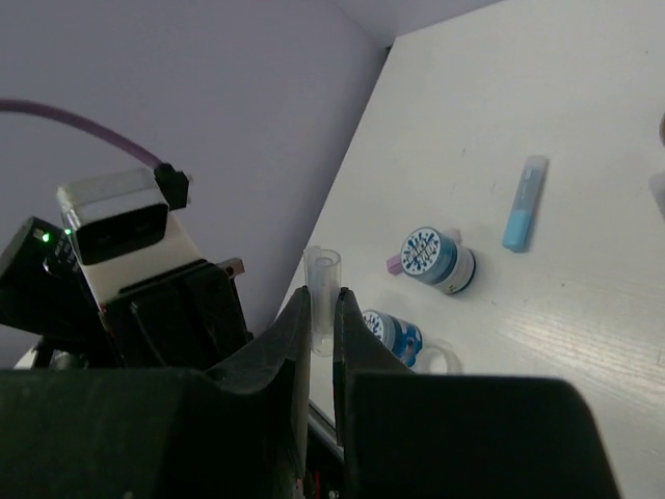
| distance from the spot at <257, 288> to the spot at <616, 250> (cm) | 62.1 |
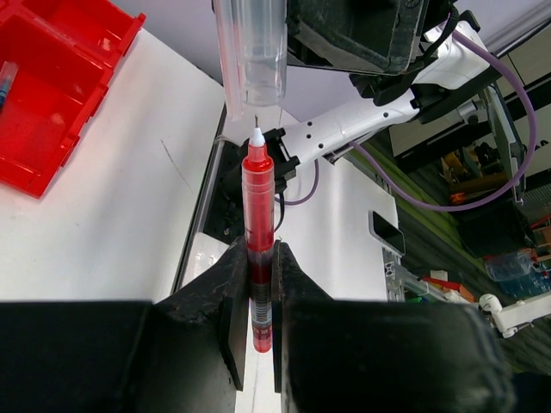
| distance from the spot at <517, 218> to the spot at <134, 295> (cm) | 438.4 |
